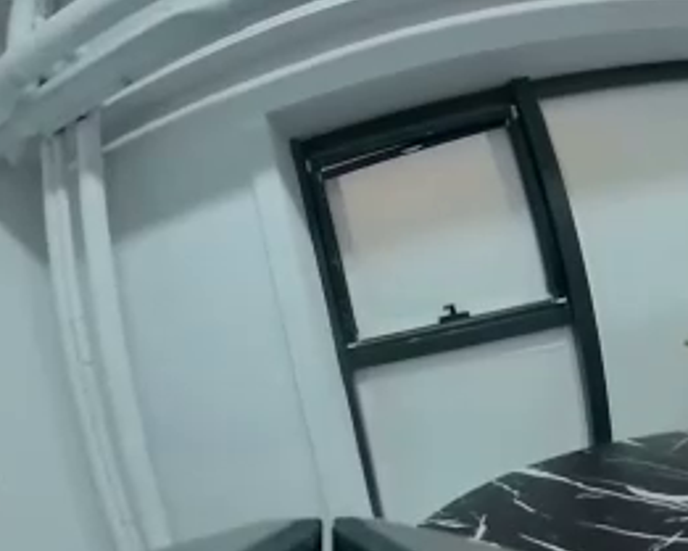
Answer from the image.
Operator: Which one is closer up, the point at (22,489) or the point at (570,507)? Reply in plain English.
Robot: The point at (570,507), by the look of it.
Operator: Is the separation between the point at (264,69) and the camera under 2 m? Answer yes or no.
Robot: Yes
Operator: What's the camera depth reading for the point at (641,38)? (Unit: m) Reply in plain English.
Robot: The depth is 1.17 m.
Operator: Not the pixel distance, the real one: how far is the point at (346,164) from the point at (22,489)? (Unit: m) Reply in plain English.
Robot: About 1.75 m.
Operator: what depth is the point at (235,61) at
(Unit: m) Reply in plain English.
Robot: It's roughly 1.35 m from the lens.
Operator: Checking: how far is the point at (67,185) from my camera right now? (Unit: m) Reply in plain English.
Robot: Roughly 1.27 m.
